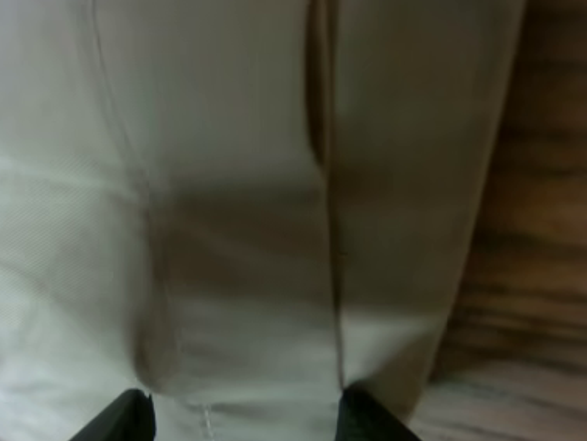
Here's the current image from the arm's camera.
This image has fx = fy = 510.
Input: Which side of the fingers is the beige cloth at (x=56, y=229) on, and how far over in centimetres? No need to be exact.
Output: 3 cm left
Input: How far up or down in the gripper frame must the TCP shift to be aligned with the beige cloth at (x=56, y=229) in centimetres? No need to be exact.
Output: 4 cm up
